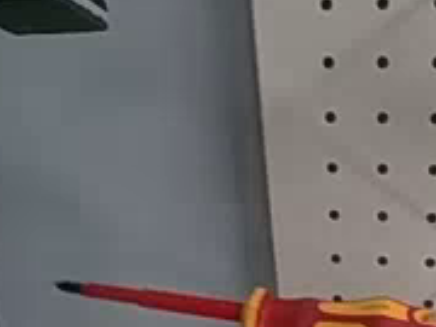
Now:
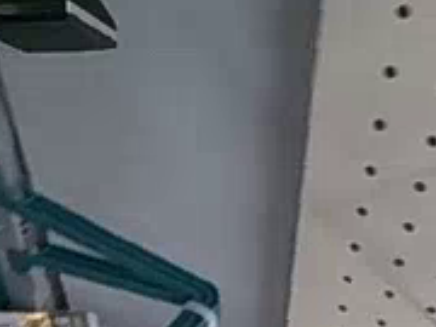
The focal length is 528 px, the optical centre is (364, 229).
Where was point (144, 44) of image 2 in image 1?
[125, 280]
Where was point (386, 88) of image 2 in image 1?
[336, 271]
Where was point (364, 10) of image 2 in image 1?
[305, 220]
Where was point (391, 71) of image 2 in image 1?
[336, 258]
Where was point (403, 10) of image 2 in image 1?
[333, 214]
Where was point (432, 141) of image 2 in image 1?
hidden
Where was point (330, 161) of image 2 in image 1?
out of view
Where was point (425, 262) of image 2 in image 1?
out of view
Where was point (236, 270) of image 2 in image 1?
out of view
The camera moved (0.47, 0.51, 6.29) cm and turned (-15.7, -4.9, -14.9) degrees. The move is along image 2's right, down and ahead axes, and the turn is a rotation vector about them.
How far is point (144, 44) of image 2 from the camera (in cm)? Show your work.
In image 1: (125, 280)
Lens distortion: small
With the camera's turn undone = (125, 280) rotated by (15.7, 4.9, 14.9) degrees = (186, 79)
Parallax in x = 186 - 144 = 42 px
Pixels from centre = 186 - 364 = -178 px
Depth = (focal length * move right - pixels from centre * move ahead) / parallax = (528 * 0.47 - (-178) * 6.29) / 42 = (248.16 - (-1119.62)) / 42 = 1367.78 / 42 = 32.6 cm
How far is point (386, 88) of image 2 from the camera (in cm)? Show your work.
In image 1: (336, 271)
Lens distortion: small
With the camera's turn undone = (336, 271) rotated by (15.7, 4.9, 14.9) degrees = (390, 124)
Parallax in y = 124 - 88 = 36 px
Pixels from centre = 124 - 229 = -105 px
Depth = (focal length * move down - pixels from centre * move ahead) / parallax = (528 * 0.51 - (-105) * 6.29) / 36 = (269.28 - (-660.45)) / 36 = 929.73 / 36 = 25.8 cm
